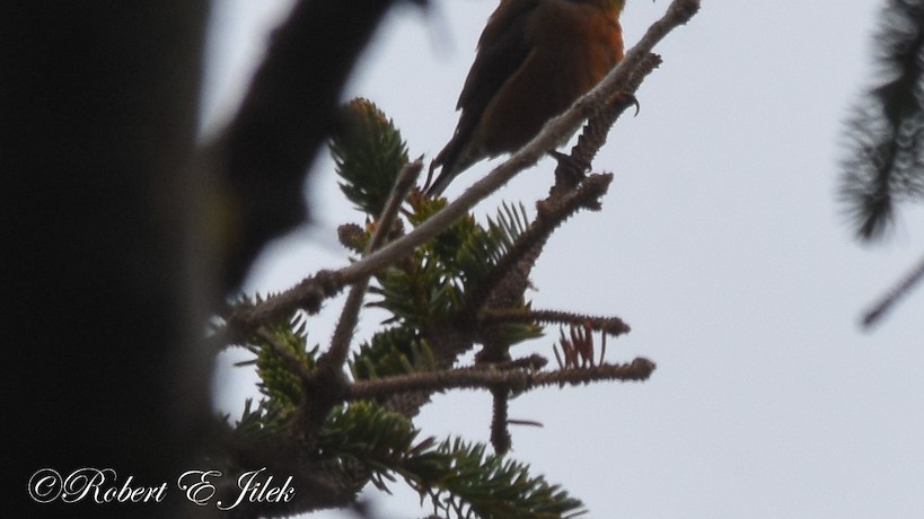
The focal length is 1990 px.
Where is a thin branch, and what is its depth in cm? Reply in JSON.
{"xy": [495, 379], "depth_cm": 101.3}
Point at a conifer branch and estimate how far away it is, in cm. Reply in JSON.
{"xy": [472, 195], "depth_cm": 98.1}
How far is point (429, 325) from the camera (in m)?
1.113
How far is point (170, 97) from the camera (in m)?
0.726
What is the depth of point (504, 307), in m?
1.113
